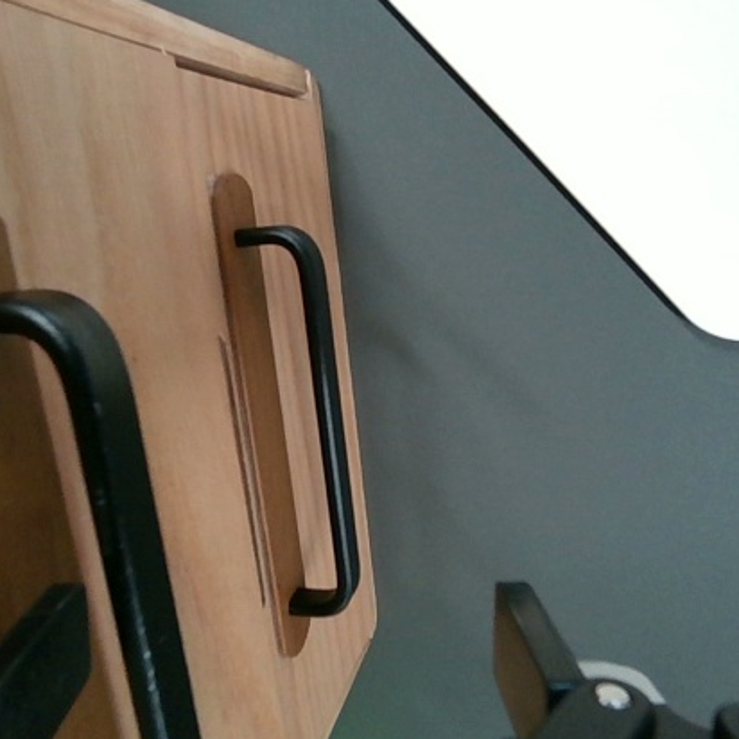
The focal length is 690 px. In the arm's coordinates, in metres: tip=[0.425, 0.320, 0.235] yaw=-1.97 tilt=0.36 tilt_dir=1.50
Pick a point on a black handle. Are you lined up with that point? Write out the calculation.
Black handle: pixel (309, 603)
Spot straight below the gripper: (465, 347)
Gap right in the image: about -0.044 m
Gap up in the image: about -0.087 m
Image right, in the arm's axes = (cos(yaw), sin(yaw)) = (cos(-1.97), sin(-1.97)) = (-0.389, -0.921)
Image up, in the arm's axes = (-sin(yaw), cos(yaw)) = (0.921, -0.389)
Move = gap right * image right + gap up * image up = -0.044 * (-0.389, -0.921) + (-0.087) * (0.921, -0.389) = (-0.063, 0.074) m
Target = tip + move = (0.425, 0.320) + (-0.063, 0.074) = (0.362, 0.394) m
Length of the move = sqrt((-0.063)^2 + 0.074^2) = 0.097 m
Lined up (within 0.02 m)? 0.097 >= 0.02, so no
